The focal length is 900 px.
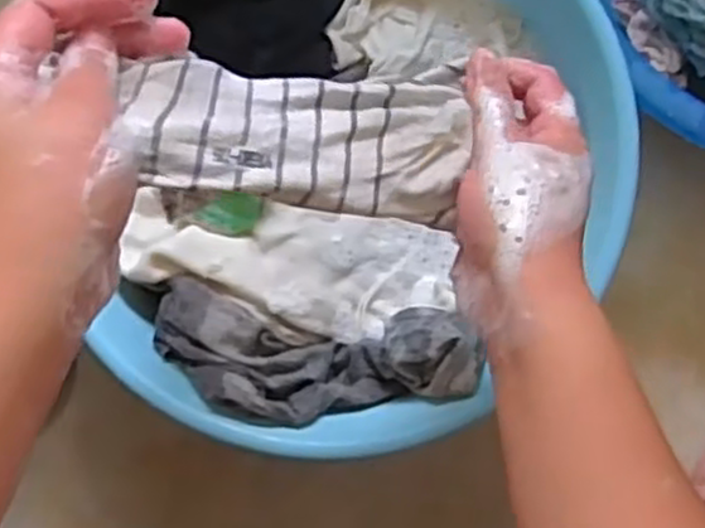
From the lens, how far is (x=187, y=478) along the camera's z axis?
2.140ft

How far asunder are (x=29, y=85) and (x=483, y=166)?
16.8cm

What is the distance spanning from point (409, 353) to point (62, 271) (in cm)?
24.6

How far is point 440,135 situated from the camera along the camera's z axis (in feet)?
1.205

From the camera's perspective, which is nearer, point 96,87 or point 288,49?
point 96,87

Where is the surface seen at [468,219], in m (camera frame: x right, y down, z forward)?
(0.047, -0.018, 0.358)

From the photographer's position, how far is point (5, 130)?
30.4 cm

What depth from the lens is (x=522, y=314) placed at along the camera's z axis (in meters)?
0.337

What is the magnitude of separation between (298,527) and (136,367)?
0.620ft

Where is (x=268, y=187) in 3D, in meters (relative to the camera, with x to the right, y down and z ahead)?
(-0.031, -0.030, 0.346)

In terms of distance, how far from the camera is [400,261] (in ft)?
1.856

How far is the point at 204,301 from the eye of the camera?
1.725 feet

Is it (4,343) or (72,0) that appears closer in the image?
(4,343)

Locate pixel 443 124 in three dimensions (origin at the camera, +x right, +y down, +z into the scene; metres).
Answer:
(0.038, -0.059, 0.371)

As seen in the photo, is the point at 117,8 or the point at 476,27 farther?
the point at 476,27

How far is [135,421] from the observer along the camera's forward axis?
0.653 metres

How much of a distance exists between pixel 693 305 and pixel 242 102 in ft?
1.283

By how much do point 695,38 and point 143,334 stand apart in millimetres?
376

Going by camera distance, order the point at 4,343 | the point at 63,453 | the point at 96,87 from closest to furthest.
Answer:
the point at 4,343 < the point at 96,87 < the point at 63,453

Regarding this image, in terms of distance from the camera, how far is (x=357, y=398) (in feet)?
1.735

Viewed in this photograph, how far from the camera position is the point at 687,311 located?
61.2cm

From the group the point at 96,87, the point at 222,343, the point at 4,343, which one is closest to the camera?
the point at 4,343

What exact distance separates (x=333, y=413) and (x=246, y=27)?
0.786 ft
